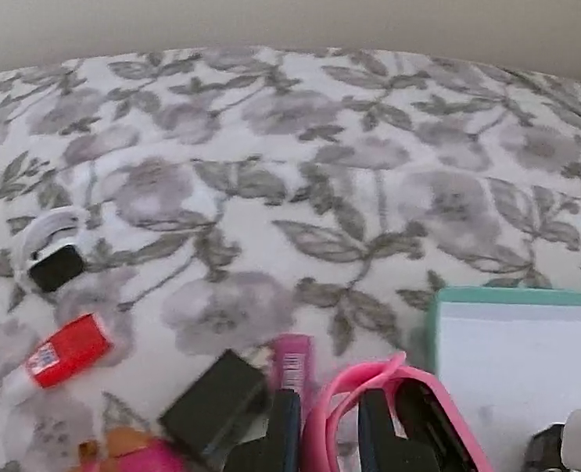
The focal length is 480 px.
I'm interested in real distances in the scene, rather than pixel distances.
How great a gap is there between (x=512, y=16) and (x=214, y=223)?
1.247 ft

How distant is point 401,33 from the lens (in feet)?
1.518

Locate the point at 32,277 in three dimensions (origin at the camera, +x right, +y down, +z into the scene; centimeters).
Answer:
(-16.4, 2.3, 27.3)

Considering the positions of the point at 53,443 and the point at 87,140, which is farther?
the point at 87,140

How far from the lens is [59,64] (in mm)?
461

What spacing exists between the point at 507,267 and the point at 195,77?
314mm

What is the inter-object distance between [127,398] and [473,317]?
207mm

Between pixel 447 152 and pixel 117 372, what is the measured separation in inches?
11.17

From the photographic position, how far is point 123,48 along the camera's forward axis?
480 millimetres

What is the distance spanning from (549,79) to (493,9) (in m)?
0.094

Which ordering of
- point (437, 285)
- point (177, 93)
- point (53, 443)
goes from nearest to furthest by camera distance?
point (53, 443)
point (437, 285)
point (177, 93)

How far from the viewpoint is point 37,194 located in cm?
34.0

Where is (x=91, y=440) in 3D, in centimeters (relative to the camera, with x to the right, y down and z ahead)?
(-10.9, 10.6, 22.5)

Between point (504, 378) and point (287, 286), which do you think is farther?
point (287, 286)

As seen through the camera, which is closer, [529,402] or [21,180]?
[529,402]

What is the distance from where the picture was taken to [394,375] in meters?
0.131

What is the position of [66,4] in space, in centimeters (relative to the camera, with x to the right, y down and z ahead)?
(-24.5, -25.6, 44.0)

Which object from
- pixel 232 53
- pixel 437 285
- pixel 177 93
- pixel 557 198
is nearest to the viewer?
pixel 437 285

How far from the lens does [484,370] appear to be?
0.250 metres

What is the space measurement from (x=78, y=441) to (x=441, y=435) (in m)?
0.205

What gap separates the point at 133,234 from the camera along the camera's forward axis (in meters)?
0.317

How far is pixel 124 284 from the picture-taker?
0.293 metres

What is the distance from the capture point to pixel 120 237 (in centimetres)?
31.6
